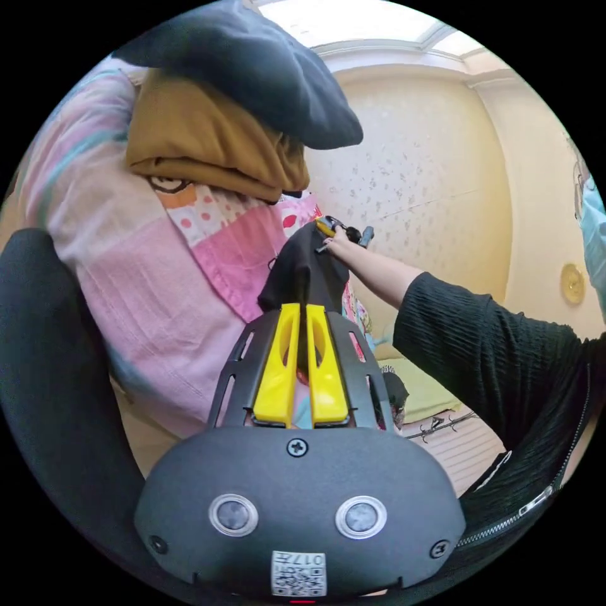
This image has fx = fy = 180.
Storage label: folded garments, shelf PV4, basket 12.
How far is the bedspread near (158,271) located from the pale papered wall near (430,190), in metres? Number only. 2.39
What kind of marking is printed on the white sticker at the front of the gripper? The sticker bears a black-and-white QR code with a short line of characters beside it.
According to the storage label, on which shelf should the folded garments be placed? Shelf PV4
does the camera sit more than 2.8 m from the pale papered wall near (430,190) No.
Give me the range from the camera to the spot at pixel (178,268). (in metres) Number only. 0.15
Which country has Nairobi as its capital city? Kenya
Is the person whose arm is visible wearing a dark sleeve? Yes, the visible arm is covered in part by a dark sleeve.
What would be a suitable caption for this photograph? A gripper with yellow fingers and a person's hand hold dark fabric beside a pink-covered bed.
